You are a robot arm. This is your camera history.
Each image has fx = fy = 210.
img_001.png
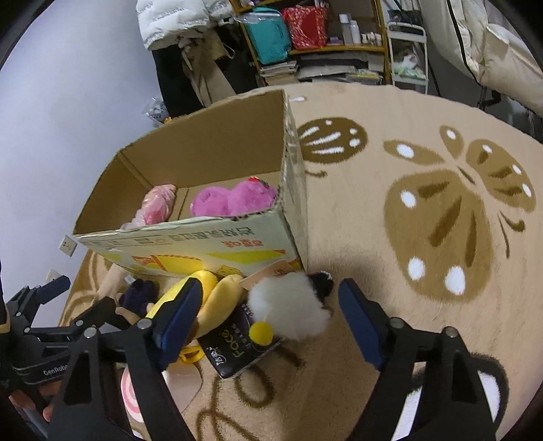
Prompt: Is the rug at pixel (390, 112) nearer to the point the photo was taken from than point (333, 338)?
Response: no

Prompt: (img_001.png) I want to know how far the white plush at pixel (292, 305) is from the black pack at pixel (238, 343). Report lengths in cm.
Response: around 6.0 cm

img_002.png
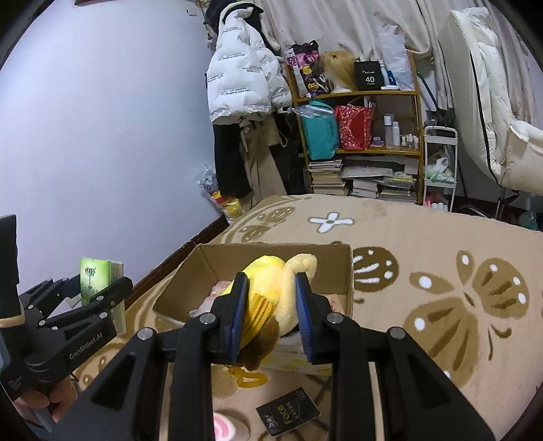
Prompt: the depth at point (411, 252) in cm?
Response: around 34.7 cm

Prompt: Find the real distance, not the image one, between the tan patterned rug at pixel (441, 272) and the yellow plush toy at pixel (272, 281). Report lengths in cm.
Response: around 35.6 cm

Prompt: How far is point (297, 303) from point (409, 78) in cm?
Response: around 114.6 cm

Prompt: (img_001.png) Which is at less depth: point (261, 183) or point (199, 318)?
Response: point (199, 318)

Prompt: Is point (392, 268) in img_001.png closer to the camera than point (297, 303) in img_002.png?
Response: no

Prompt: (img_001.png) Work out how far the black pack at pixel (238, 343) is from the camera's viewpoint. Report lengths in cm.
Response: around 14.6 cm

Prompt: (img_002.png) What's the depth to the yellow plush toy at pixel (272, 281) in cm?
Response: around 11.9 cm

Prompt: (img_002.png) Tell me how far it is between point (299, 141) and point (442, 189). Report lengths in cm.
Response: around 95.4 cm

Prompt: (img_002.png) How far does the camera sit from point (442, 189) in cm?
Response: around 91.9 cm

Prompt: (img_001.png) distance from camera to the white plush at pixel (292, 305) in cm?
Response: around 12.9 cm

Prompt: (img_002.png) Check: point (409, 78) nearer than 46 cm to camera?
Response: no

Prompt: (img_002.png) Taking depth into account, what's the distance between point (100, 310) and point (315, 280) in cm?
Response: around 28.2 cm

